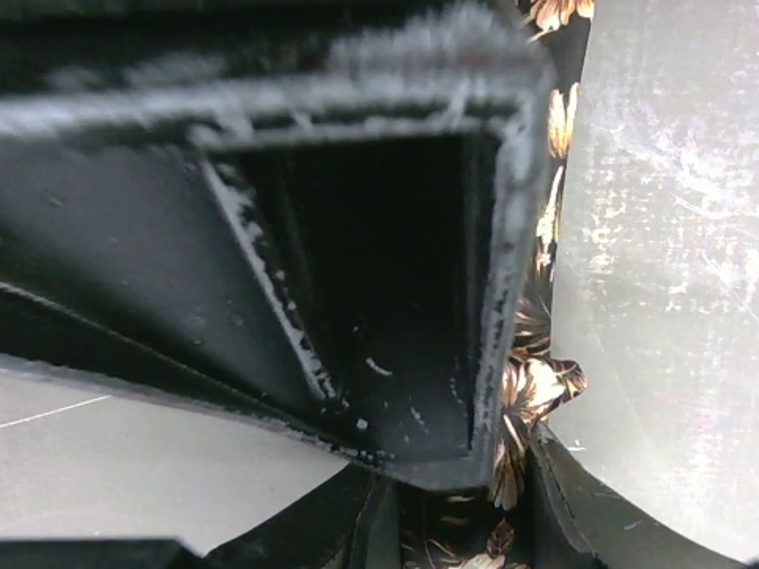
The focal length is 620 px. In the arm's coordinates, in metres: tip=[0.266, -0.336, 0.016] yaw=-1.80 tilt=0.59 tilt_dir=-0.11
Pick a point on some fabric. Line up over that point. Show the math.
Fabric: at (471, 528)
Going straight down, the gripper lands at: (467, 436)
Gap right in the picture ~ 0.002 m
Gap up in the picture ~ -0.011 m
Picture right, in the arm's axes = (cos(yaw), sin(yaw)) = (cos(-1.80), sin(-1.80)) = (-0.227, -0.974)
Picture up, in the arm's axes = (-sin(yaw), cos(yaw)) = (0.974, -0.227)
Move = gap right * picture right + gap up * picture up = 0.002 * (-0.227, -0.974) + (-0.011) * (0.974, -0.227) = (-0.011, 0.001) m
Goal = tip + move = (0.266, -0.336) + (-0.011, 0.001) = (0.255, -0.335) m
Length of the move = sqrt((-0.011)**2 + 0.001**2) = 0.011 m
Already lined up (within 0.02 m)? 0.011 < 0.02, so yes
